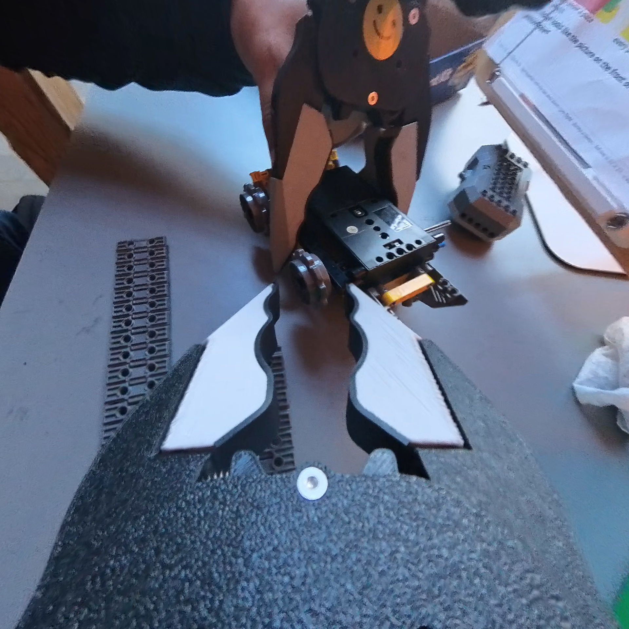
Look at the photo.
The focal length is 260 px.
Could you check if the spot at pixel [436, 331] is closer to the camera than 3.5 inches?
A: Yes
B: No
B

Please tell me whether the spot at pixel [215, 290] or the spot at pixel [510, 40] is farther from the camera.
A: the spot at pixel [510, 40]
B: the spot at pixel [215, 290]
A

Find the depth of the spot at pixel [212, 367].
A: 3.3 inches
B: 1.9 inches
A

Is the spot at pixel [516, 61] further back in the scene than the spot at pixel [304, 308]?
A: No
B: Yes
B

Distance of the spot at pixel [209, 295] from the lens?
A: 8.3 inches
B: 16.9 inches
A

